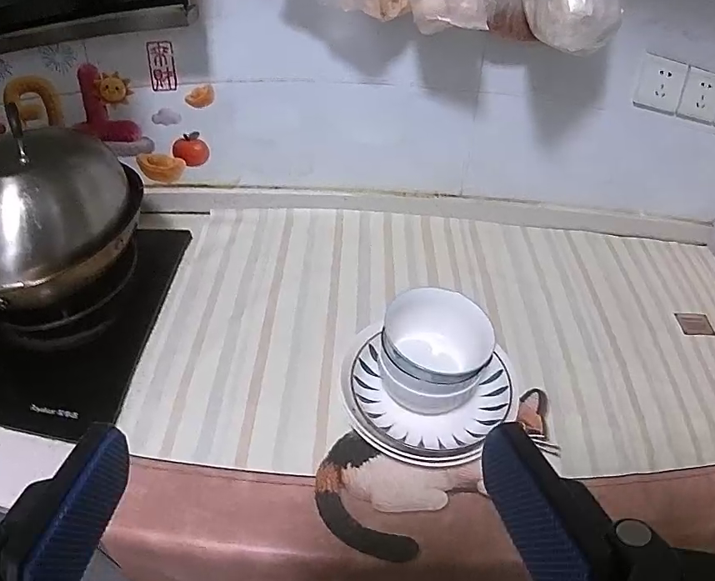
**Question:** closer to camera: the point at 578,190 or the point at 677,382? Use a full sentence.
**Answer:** Of the point at 677,382 and the point at 578,190, the one nearer the lens is the point at 677,382.

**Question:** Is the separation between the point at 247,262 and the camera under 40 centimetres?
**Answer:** no

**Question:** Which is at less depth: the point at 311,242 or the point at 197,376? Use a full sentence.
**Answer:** Of the point at 311,242 and the point at 197,376, the one in front from the camera's view is the point at 197,376.

